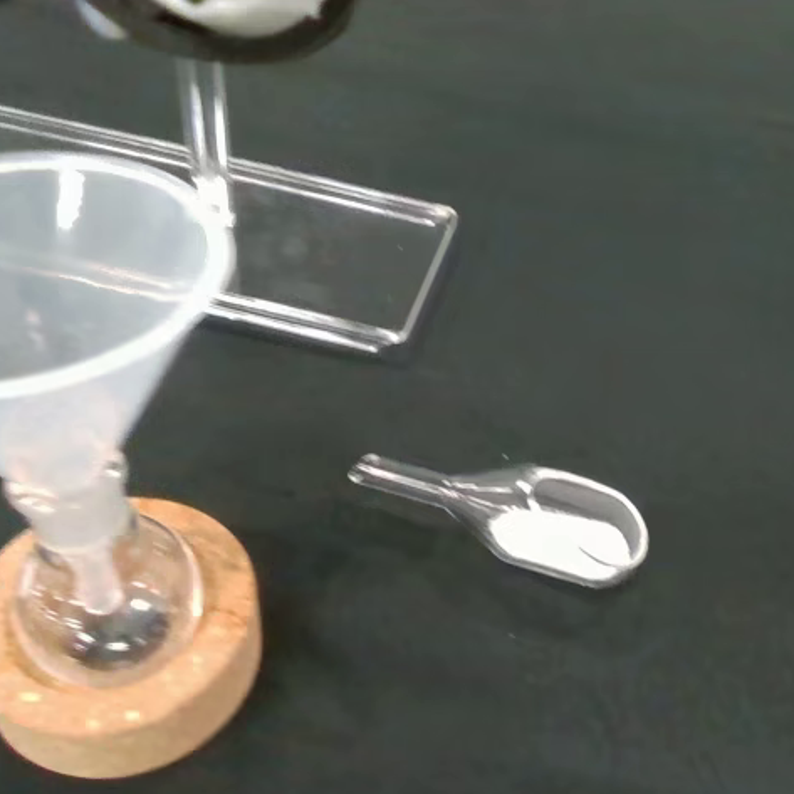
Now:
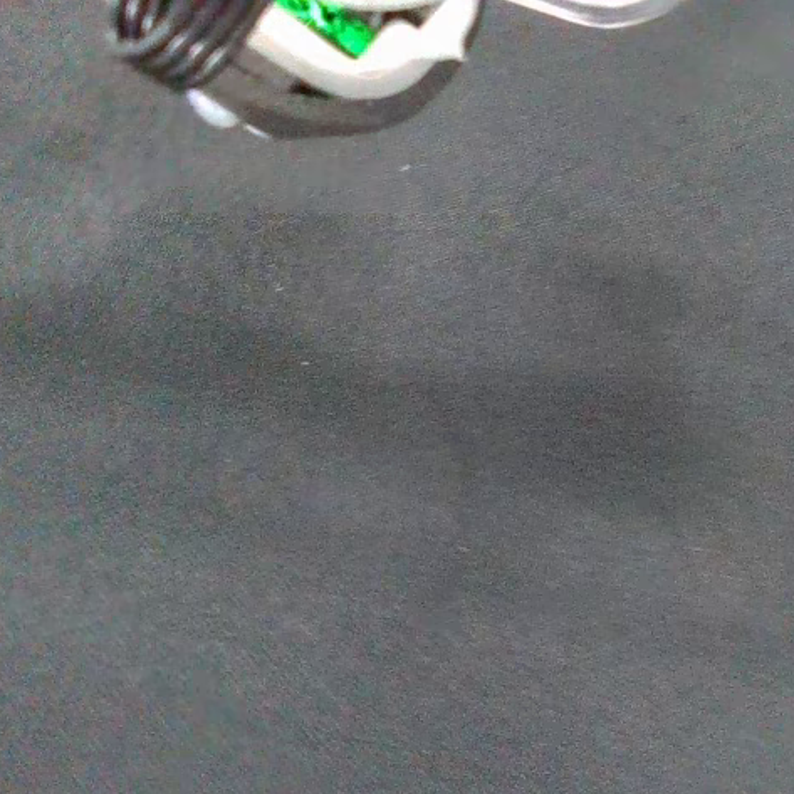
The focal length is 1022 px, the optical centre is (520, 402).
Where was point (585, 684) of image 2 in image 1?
out of view
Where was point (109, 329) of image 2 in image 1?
[434, 653]
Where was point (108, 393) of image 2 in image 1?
[438, 687]
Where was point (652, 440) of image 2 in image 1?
[699, 714]
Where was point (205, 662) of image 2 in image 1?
out of view
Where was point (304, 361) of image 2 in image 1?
[527, 670]
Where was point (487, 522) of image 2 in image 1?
[623, 756]
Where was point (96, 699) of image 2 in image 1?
out of view
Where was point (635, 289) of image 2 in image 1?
[685, 631]
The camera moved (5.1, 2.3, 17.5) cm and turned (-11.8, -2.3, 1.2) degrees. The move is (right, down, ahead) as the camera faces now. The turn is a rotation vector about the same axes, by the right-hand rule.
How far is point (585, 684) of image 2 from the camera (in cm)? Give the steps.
Match in image 1: out of view, so can't triangulate
Estimated depth ≈ 14.0 cm
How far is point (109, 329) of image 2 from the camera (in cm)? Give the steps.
Match in image 1: (434, 653)
Lens distortion: small
With the camera's turn undone = (434, 653) rotated by (11.8, 2.3, -1.2) degrees = (480, 439)
Parallax in x = 480 - 109 = 371 px
Pixels from centre = 480 - 520 = -40 px
Depth = (focal length · move right - pixels from centre · move ahead) / parallax = (1022 · 5.1 - (-40) · 17.5) / 371 = (5212.2 - (-700)) / 371 = 5912.2 / 371 = 15.9 cm
